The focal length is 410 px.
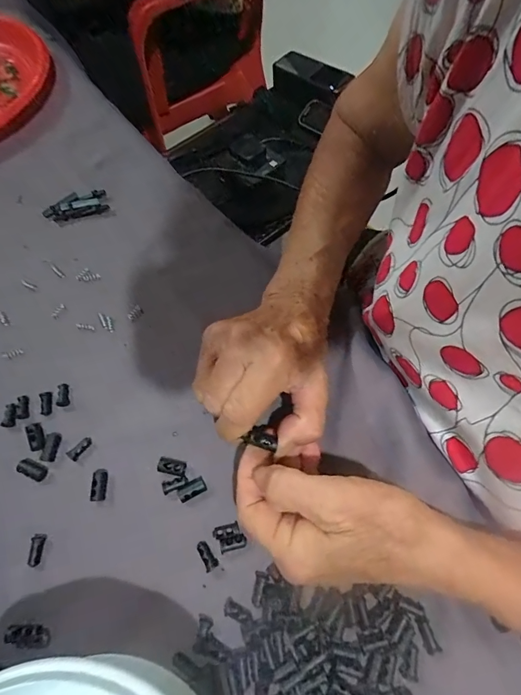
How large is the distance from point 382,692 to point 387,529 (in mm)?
106

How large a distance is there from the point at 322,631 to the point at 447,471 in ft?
0.398

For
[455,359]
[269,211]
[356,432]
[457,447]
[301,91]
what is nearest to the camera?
[455,359]

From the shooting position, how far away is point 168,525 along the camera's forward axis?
0.872ft

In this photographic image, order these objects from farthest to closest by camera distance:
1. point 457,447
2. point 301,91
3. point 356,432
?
point 301,91, point 356,432, point 457,447

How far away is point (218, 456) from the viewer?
280 mm

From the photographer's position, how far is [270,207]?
22.27 inches

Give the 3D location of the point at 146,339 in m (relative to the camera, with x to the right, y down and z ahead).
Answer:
(-0.090, -0.006, 0.322)

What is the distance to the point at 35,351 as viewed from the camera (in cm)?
31.7

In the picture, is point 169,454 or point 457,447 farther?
point 169,454

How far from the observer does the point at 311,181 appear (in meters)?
0.322

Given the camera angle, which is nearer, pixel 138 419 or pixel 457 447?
pixel 457 447

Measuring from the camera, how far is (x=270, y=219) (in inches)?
22.44

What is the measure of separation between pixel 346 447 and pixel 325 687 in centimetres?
13.3

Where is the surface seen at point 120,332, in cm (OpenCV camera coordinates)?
(-11.1, -1.2, 32.2)

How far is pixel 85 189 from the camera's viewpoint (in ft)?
1.237

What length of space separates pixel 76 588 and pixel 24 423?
0.118m

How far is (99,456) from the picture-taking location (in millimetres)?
282

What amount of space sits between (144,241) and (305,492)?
0.855ft

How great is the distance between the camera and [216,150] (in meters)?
0.584

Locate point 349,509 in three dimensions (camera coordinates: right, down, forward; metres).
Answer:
(0.043, 0.079, 0.197)

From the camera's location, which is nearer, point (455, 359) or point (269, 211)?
point (455, 359)

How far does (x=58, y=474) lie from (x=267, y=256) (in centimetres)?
23.5
